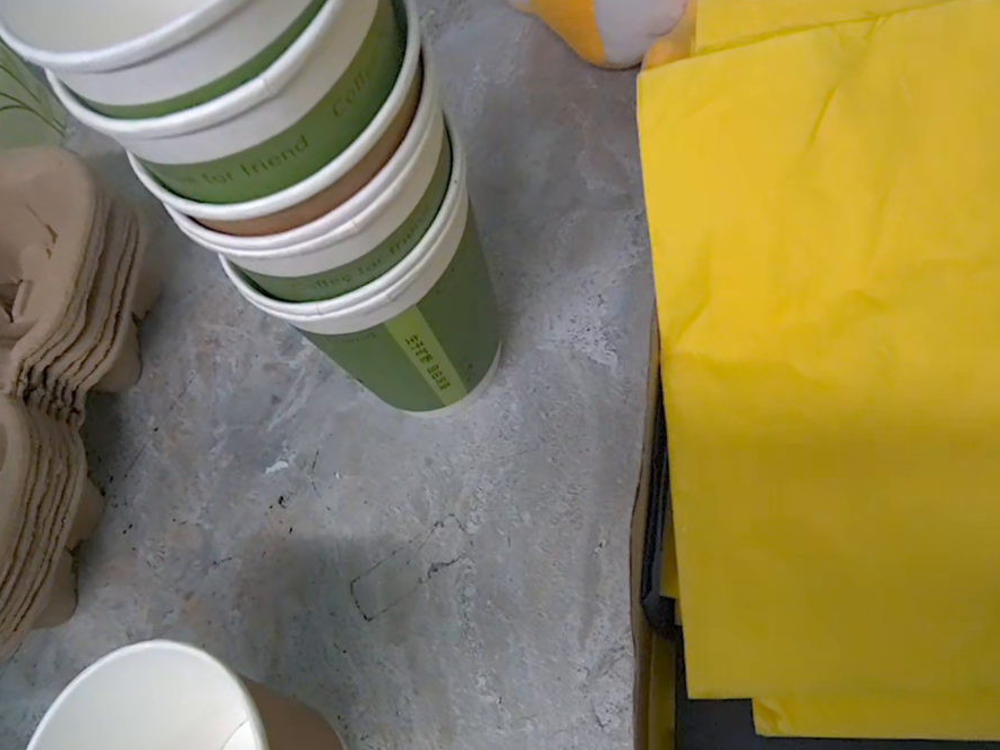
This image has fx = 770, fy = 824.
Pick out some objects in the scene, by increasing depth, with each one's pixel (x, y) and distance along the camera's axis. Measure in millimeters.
- green and white paper cup: [359, 243]; 215 mm
- green and white paper cup: [422, 337]; 270 mm

